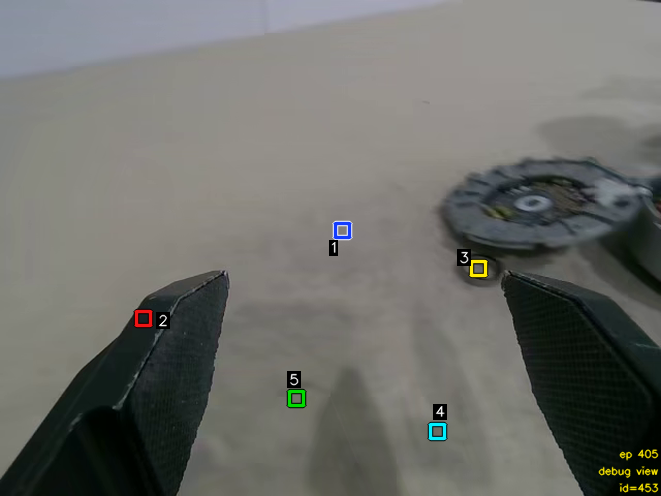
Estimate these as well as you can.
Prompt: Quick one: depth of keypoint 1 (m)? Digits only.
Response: 0.23

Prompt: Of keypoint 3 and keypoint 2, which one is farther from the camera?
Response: keypoint 3

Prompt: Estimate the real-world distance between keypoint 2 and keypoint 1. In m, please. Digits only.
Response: 0.16

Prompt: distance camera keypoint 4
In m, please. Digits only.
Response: 0.14

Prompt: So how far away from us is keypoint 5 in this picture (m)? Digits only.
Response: 0.15

